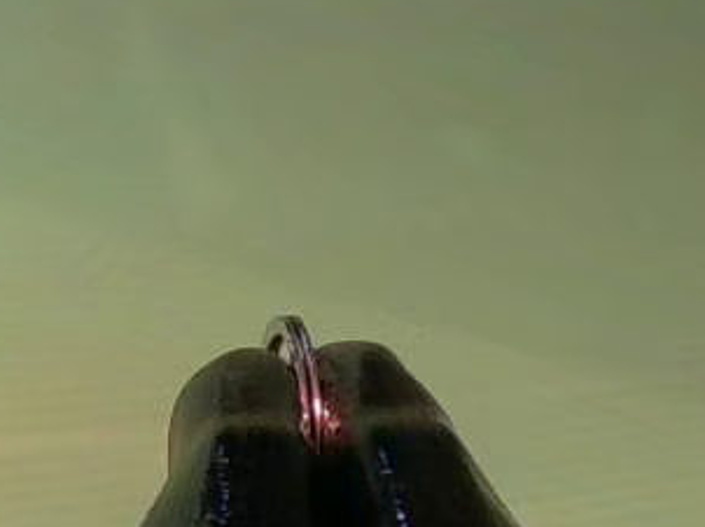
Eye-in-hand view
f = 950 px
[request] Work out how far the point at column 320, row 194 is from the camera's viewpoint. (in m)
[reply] 0.195 m
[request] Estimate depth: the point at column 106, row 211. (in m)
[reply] 0.175 m
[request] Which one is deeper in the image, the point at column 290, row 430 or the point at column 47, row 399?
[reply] the point at column 47, row 399
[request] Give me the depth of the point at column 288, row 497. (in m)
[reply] 0.069 m
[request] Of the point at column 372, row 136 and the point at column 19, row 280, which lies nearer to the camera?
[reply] the point at column 19, row 280
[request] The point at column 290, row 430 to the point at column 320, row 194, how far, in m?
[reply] 0.119 m
